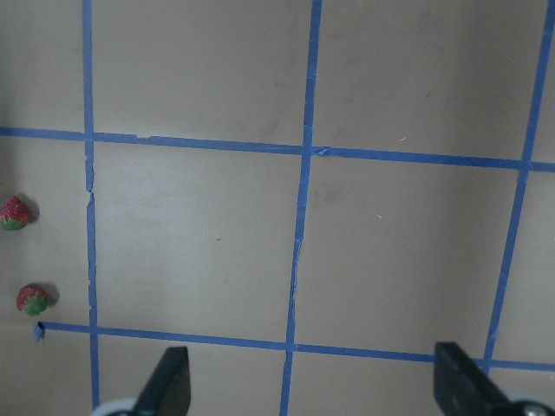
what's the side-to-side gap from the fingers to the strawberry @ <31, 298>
Looks like 30.5 cm left.
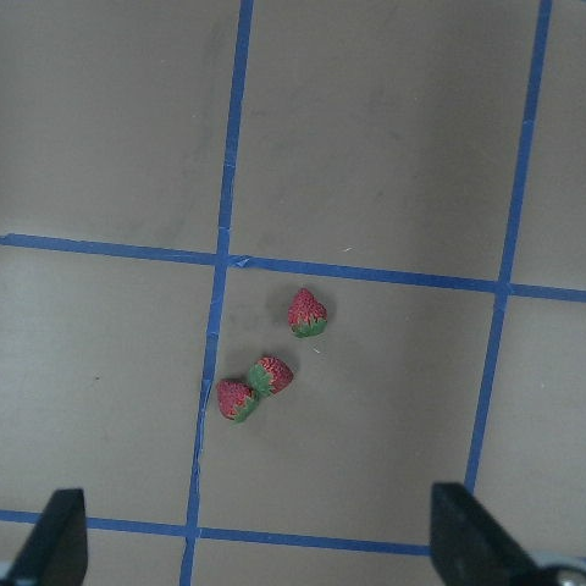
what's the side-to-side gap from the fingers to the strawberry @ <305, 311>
Looks like 5.8 cm right.
